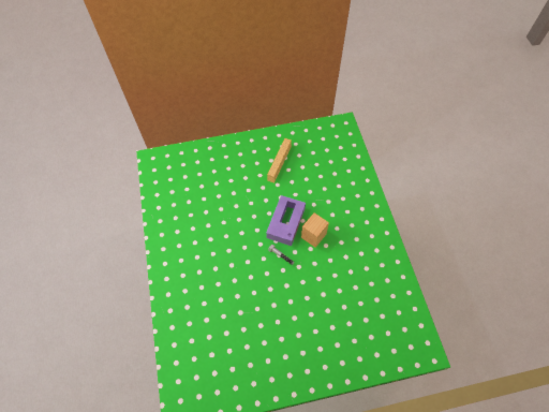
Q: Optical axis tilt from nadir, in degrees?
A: 28 deg
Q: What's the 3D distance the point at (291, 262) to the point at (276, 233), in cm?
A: 8.5 centimetres
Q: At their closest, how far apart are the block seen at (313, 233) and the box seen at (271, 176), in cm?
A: 16.8 centimetres
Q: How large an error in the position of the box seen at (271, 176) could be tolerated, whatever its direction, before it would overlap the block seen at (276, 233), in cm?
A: 6.2 centimetres
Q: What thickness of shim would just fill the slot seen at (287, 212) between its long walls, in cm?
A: 2.5 centimetres
